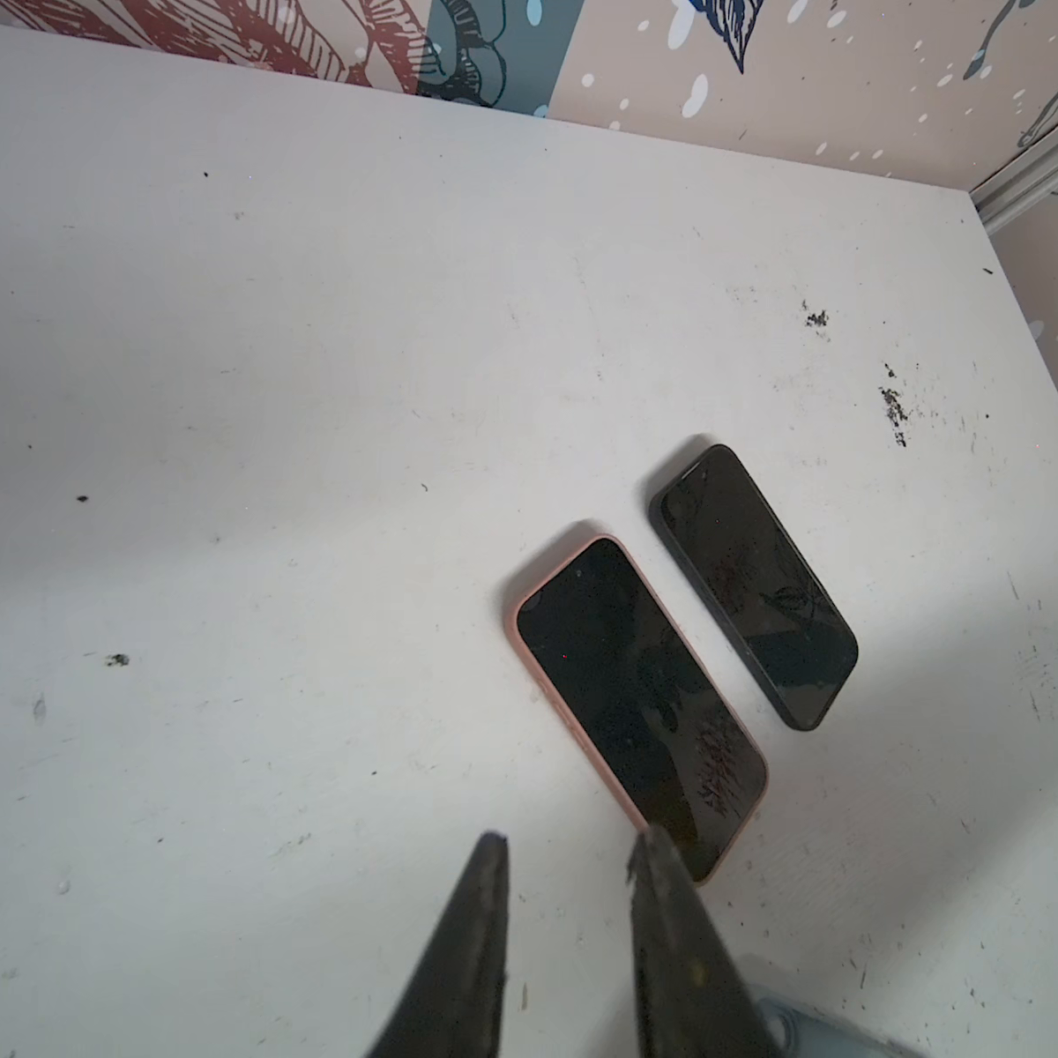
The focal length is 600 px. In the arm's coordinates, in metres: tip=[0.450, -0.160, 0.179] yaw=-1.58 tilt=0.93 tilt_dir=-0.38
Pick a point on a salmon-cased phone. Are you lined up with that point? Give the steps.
Salmon-cased phone: pixel (638, 706)
Going straight down, the gripper lands at: (379, 809)
Error right in the picture ≈ 0.113 m
Error up in the picture ≈ 0.039 m
Picture right, in the arm's axes = (cos(yaw), sin(yaw)) = (cos(-1.58), sin(-1.58)) = (-0.009, -1.000)
Picture up, in the arm's axes = (-sin(yaw), cos(yaw)) = (1.000, -0.009)
Move = error right * picture right + error up * picture up = 0.113 * (-0.009, -1.000) + 0.039 * (1.000, -0.009) = (0.038, -0.113) m
Goal = tip + move = (0.450, -0.160) + (0.038, -0.113) = (0.488, -0.273) m
Distance to move = sqrt(0.038^2 + (-0.113)^2) = 0.119 m
Lined up (within 0.02 m)? 0.119 >= 0.02, so no
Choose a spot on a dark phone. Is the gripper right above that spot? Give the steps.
Dark phone: pixel (753, 587)
Going straight down, the gripper lands at: (379, 809)
Error right in the picture ≈ 0.191 m
Error up in the picture ≈ 0.102 m
Picture right, in the arm's axes = (cos(yaw), sin(yaw)) = (cos(-1.58), sin(-1.58)) = (-0.009, -1.000)
Picture up, in the arm's axes = (-sin(yaw), cos(yaw)) = (1.000, -0.009)
Move = error right * picture right + error up * picture up = 0.191 * (-0.009, -1.000) + 0.102 * (1.000, -0.009) = (0.100, -0.192) m
Goal = tip + move = (0.450, -0.160) + (0.100, -0.192) = (0.550, -0.352) m
Distance to move = sqrt(0.100^2 + (-0.192)^2) = 0.216 m
Lined up (within 0.02 m)? 0.216 >= 0.02, so no
